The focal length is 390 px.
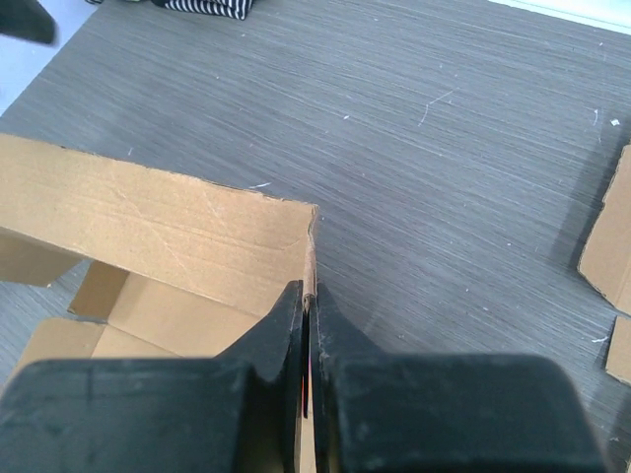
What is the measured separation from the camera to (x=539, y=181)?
0.36m

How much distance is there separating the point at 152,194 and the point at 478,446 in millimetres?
189

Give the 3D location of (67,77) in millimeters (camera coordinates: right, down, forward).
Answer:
(-352, -238, 556)

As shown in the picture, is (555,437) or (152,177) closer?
(555,437)

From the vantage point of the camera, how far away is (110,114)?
1.680 feet

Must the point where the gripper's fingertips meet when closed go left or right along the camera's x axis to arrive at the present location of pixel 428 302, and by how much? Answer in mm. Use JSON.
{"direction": "right", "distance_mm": 109}

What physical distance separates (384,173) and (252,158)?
14.9cm

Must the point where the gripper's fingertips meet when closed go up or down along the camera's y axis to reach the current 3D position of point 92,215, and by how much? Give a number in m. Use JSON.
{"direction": "up", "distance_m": 0.032}

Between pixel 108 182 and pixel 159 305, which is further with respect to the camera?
pixel 159 305

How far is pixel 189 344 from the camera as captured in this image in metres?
0.38

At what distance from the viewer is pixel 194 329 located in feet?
1.26

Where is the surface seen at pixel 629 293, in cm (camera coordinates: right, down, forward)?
(26.4, 4.3, 31.7)

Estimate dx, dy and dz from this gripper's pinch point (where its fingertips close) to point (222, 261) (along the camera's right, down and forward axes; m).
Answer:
(-0.039, -0.008, 0.032)

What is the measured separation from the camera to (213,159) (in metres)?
0.45

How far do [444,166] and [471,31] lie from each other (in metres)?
0.18

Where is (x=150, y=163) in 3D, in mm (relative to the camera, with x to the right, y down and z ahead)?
(-195, -95, 469)

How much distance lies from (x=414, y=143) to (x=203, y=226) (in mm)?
290

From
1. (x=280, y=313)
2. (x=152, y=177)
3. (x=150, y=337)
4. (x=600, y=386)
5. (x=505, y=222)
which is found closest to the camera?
(x=280, y=313)

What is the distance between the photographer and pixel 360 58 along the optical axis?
45.7 cm

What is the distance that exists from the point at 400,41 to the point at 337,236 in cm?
25.2

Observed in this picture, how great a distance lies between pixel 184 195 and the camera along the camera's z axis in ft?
0.60

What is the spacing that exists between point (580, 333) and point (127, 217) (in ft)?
1.15

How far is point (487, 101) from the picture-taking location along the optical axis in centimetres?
40.4

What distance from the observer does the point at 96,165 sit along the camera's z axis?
201 millimetres

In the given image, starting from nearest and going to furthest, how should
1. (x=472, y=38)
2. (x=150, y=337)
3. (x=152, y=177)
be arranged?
(x=152, y=177), (x=150, y=337), (x=472, y=38)

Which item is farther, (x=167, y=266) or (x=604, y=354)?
(x=604, y=354)

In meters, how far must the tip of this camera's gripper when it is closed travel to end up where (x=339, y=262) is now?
0.23
